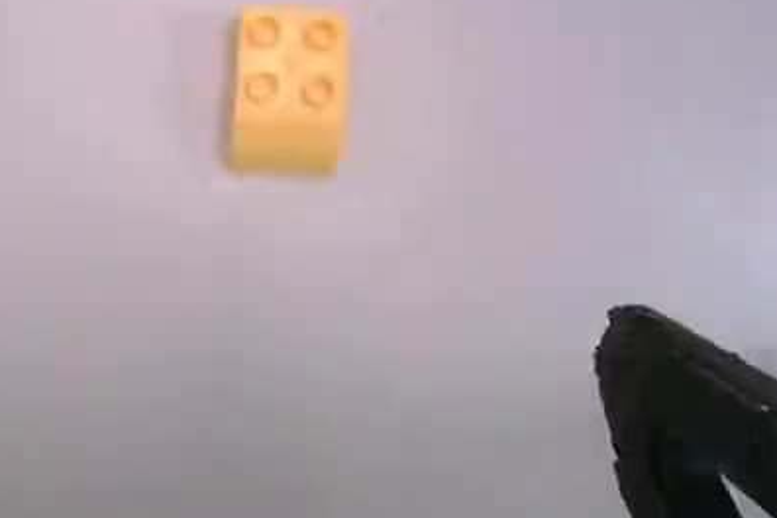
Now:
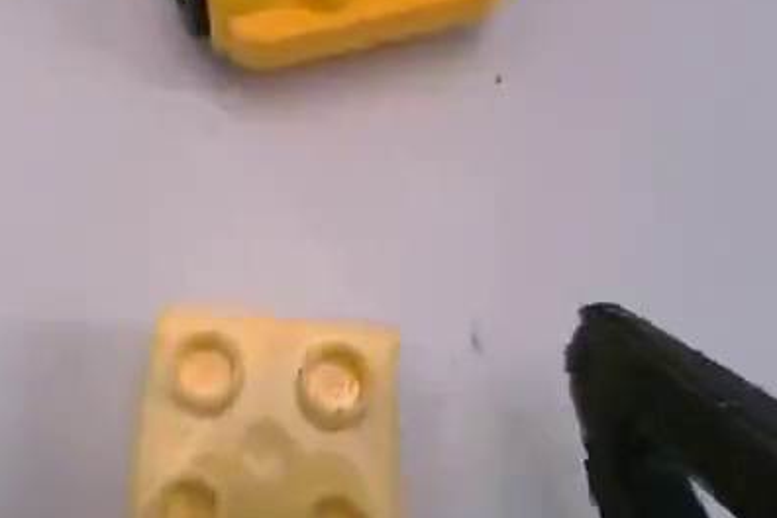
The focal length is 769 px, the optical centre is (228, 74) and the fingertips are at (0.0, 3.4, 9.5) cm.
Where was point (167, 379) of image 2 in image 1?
[247, 35]
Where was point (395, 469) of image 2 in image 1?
[347, 68]
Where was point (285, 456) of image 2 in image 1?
[299, 62]
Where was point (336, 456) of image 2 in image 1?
[321, 62]
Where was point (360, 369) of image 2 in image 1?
[332, 30]
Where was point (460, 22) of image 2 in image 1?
out of view
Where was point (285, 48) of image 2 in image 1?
out of view
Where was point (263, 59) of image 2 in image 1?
out of view
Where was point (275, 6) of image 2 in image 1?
out of view
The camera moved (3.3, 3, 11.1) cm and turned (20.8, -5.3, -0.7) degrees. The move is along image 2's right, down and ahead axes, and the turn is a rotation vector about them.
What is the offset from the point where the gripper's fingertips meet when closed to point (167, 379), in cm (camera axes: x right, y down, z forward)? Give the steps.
Same point in image 1: (247, 35)
Lens distortion: small
Corrected for the turn = (247, 35) rotated by (-20.8, 5.3, 0.7) degrees = (321, 324)
Shift in x = 321 - 167 = 154 px
Pixels from centre = 321 - 228 = 93 px
Depth = (focal length · move right - pixels from centre · move ahead) / shift = (769 · 3.3 - 93 · 11.1) / 154 = (2537.7 - 1032.3) / 154 = 1505.4 / 154 = 9.8 cm
Right of the camera = (x - centre x) · depth / focal length = (167 - 228) · 9.8 / 769 = -0.8 cm
Down from the camera = (y - centre y) · depth / focal length = (379 - 74) · 9.8 / 769 = 3.9 cm
Offset = (right, down, depth) - fingertips = (-0.8, 3.9, 9.8) - (0.0, 3.4, 9.5) = (-0.8, 0.5, 0.3) cm
If I closed now, would that point be between the fingertips? yes
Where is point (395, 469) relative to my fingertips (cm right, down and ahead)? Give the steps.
Same point in image 1: (347, 68)
Lens distortion: small
Corrected for the turn = (347, 68) rotated by (-20.8, 5.3, 0.7) degrees = (431, 364)
Shift in y = 364 - 469 = -105 px
Pixels from centre = 364 - 74 = 290 px
Depth = (focal length · move down - pixels from centre · move ahead) / shift = (769 · 3 - 290 · 11.1) / (-105) = (2307 - 3219) / (-105) = -912 / (-105) = 8.7 cm
Right of the camera = (x - centre x) · depth / focal length = (395 - 228) · 8.7 / 769 = 1.9 cm
Down from the camera = (y - centre y) · depth / focal length = (469 - 74) · 8.7 / 769 = 4.5 cm
Offset = (right, down, depth) - fingertips = (1.9, 4.5, 8.7) - (0.0, 3.4, 9.5) = (1.9, 1.1, -0.8) cm
If I closed now, would that point be between the fingertips? yes
